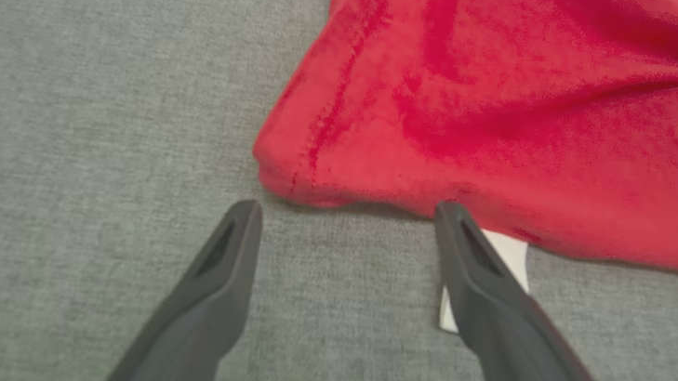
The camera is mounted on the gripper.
Q1. distance from camera to the spot at <8, 250>? Measure in inches.
A1. 4.6 inches

Q2. Does the spot at <205, 156> or the spot at <469, 313> sit farther from the camera?
A2. The spot at <205, 156>

Q3. Camera-to-spot at <625, 160> range? Measure in inches.
A3. 5.7 inches

Q4. Please report the distance between the lens and the spot at <405, 98>. Measure in inches.
A4. 5.7 inches

Q5. Depth of the spot at <608, 126> from the viewer? Measure in inches.
A5. 5.8 inches

Q6. the depth at the spot at <604, 265>? Measure in inches.
A6. 5.5 inches

